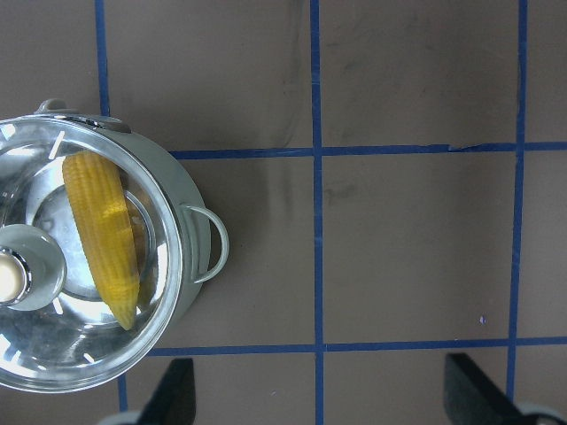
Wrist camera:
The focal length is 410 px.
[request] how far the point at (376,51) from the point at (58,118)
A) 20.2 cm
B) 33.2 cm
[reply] B) 33.2 cm
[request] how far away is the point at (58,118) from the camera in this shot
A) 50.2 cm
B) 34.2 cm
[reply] B) 34.2 cm
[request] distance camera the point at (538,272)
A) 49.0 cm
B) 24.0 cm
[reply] A) 49.0 cm
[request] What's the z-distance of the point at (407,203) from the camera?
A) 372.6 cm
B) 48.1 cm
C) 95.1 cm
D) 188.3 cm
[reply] B) 48.1 cm
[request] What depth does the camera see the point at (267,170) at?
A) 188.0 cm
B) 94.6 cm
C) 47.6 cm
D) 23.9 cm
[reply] C) 47.6 cm
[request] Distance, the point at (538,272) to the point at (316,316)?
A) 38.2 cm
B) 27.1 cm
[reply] B) 27.1 cm
